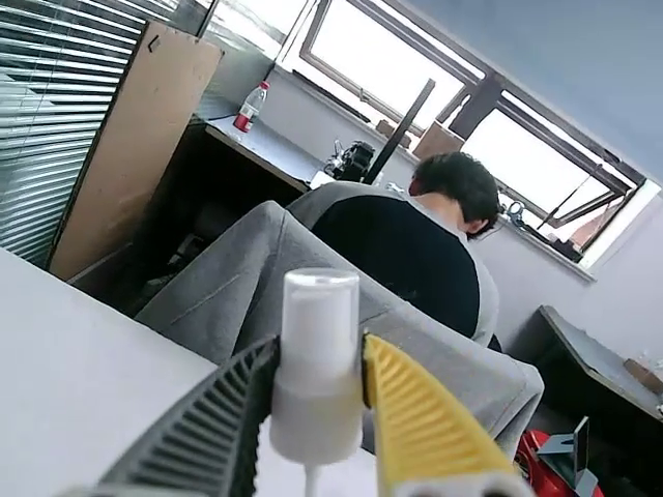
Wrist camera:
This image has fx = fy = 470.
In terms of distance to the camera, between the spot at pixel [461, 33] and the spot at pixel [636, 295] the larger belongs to the spot at pixel [636, 295].
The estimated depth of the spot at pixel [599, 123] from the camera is 1.91 m.
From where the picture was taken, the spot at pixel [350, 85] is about 2.14 m away.
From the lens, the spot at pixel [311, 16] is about 2.08 m away.
